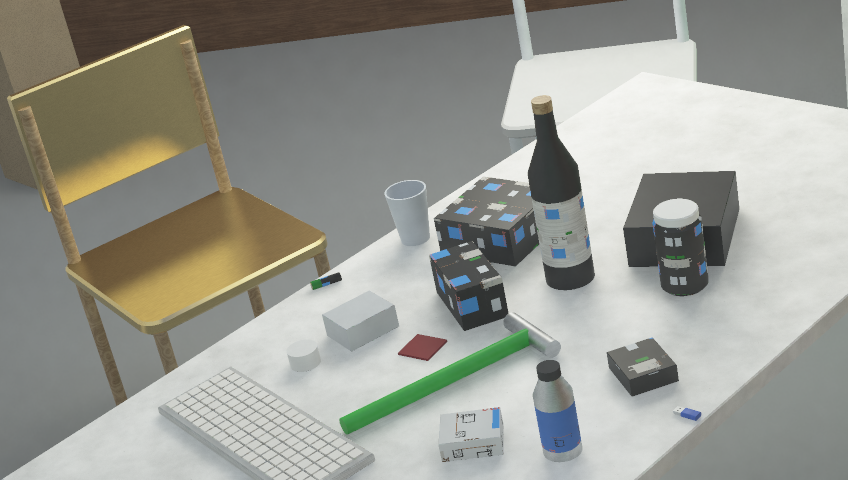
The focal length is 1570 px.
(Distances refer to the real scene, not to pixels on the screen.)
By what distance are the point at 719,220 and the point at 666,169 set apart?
0.343m

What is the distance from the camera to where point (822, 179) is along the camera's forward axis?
99.94 inches

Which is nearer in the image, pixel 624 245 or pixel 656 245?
pixel 656 245

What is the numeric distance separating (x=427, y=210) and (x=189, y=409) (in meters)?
0.560

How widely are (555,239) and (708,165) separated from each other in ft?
1.445

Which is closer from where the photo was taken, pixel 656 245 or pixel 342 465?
pixel 342 465

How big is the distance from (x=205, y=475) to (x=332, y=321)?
33.7cm

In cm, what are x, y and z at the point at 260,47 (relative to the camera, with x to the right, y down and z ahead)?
(-58.8, -69.2, 564.8)

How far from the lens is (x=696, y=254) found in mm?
2272

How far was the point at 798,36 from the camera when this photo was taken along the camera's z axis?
15.873ft

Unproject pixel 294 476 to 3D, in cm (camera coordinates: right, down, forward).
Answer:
(-17.0, 31.1, 206.4)

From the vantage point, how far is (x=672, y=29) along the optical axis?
5076 millimetres

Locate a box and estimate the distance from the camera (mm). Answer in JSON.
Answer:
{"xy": [471, 434], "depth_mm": 2051}

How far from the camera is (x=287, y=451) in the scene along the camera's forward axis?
2.117 m

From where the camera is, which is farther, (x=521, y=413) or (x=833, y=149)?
(x=833, y=149)

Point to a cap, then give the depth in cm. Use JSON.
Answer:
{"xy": [303, 355], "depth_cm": 230.7}

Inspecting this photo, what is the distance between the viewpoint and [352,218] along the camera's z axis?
4.315m

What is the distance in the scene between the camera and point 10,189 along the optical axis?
4937mm

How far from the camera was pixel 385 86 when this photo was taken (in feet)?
16.751
